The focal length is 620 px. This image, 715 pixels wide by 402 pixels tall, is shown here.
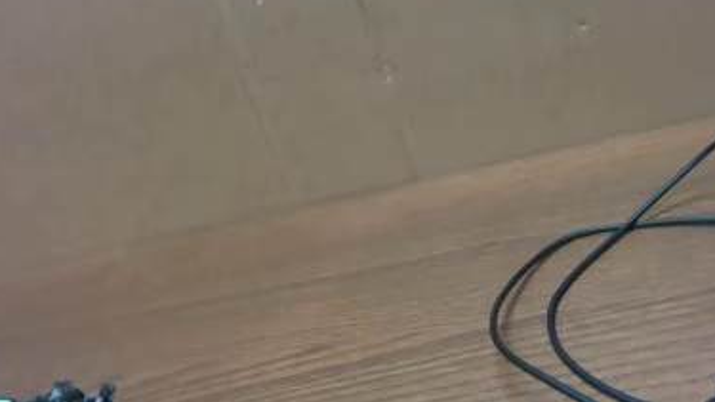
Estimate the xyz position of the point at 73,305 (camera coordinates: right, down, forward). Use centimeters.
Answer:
(-30.1, 11.2, 68.6)

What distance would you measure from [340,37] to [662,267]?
0.375 meters

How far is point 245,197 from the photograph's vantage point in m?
0.730

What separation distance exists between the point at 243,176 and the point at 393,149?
181 mm

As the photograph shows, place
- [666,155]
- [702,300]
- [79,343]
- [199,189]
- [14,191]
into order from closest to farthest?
[702,300], [666,155], [79,343], [199,189], [14,191]

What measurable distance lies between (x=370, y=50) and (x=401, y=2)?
5.6cm

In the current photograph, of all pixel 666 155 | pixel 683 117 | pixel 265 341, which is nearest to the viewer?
pixel 265 341

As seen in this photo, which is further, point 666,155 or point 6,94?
point 6,94

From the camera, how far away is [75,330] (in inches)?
24.84

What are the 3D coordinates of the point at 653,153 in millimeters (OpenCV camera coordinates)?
(265, -43, 532)

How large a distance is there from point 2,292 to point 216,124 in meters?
0.363

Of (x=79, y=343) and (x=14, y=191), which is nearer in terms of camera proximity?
(x=79, y=343)

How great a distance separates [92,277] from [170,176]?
14.7cm

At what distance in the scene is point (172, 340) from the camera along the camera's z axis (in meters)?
0.543

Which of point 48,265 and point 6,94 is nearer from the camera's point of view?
point 6,94

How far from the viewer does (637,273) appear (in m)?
0.395

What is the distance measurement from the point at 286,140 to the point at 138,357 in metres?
0.268

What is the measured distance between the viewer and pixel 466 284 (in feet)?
1.497

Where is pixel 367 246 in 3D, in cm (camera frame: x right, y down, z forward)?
(1.0, 4.2, 56.7)

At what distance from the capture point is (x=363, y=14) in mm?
601

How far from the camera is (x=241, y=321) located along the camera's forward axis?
531mm

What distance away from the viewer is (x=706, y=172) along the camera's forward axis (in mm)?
472

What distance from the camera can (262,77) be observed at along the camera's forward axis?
25.88 inches
